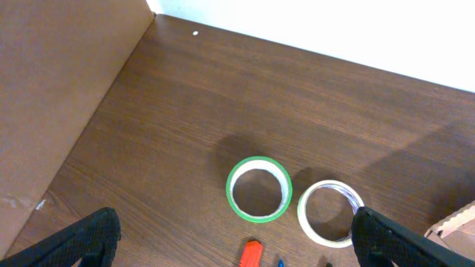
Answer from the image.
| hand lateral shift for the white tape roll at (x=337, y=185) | 147 millimetres to the right |
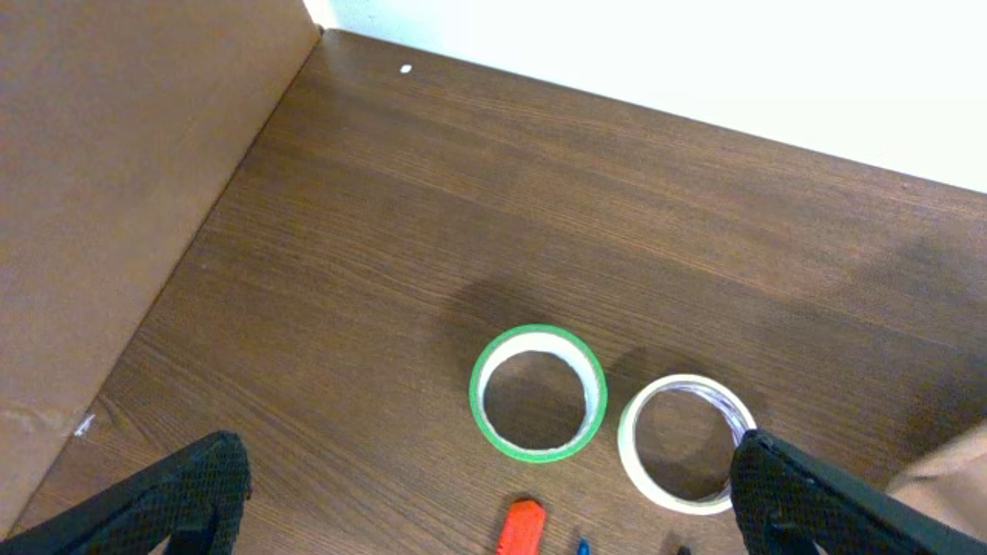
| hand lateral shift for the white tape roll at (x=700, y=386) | 147 millimetres to the right |
